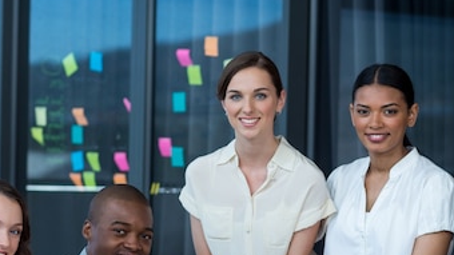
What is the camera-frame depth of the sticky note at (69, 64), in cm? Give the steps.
Edge pixels: (66, 54), (73, 74)
Real size across the view ≈ 10.5 cm
Size in pixels = √((73 - 66)² + (74 - 54)²) = 21 px
Focal length ≈ 1300 px
Depth = focal length · real size / size in pixels = 1300 · 10.5 / 21 = 650.0 cm
